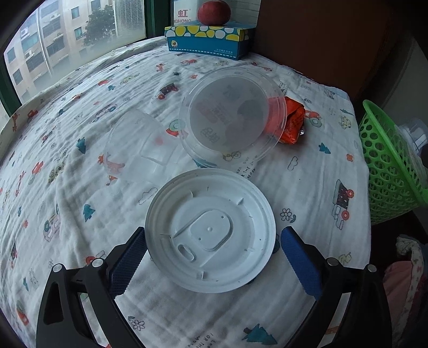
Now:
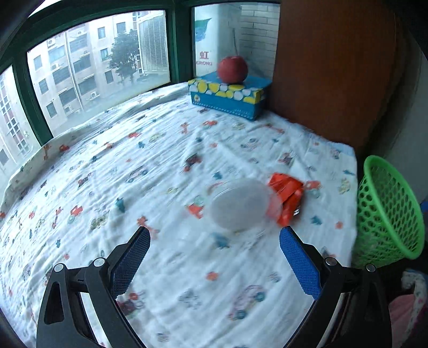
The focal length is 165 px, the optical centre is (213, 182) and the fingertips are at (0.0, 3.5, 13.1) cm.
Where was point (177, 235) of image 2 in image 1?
[147, 167]
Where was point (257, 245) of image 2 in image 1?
[258, 171]
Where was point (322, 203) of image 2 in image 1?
[326, 132]
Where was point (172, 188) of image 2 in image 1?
[143, 118]
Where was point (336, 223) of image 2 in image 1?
[346, 155]
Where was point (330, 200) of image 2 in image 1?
[333, 131]
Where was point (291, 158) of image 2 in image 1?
[282, 89]
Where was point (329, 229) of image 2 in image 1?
[339, 159]
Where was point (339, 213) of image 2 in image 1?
[346, 146]
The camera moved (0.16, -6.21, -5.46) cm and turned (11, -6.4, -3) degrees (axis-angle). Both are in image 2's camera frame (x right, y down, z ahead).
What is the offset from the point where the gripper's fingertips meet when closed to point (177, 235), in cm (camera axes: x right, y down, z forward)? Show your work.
Same point in image 1: (147, 167)
Lens distortion: too large to triangulate
Depth ≈ 21.7 cm
Right of the camera ≈ -5.0 cm
Down from the camera ≈ 7.5 cm
Offset = (right, down, depth) - fingertips = (-5.0, 7.5, 21.7) - (0.0, 3.5, 13.1) = (-5.0, 4.0, 8.6) cm
If I closed now, would that point be between the fingertips? no
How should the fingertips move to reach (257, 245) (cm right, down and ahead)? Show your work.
Same point in image 1: (258, 171)
Lens distortion: too large to triangulate
Depth ≈ 20.5 cm
Right of the camera ≈ 5.9 cm
Down from the camera ≈ 8.5 cm
Offset = (right, down, depth) - fingertips = (5.9, 8.5, 20.5) - (0.0, 3.5, 13.1) = (5.9, 5.0, 7.4) cm
If I closed now, would that point be between the fingertips? no
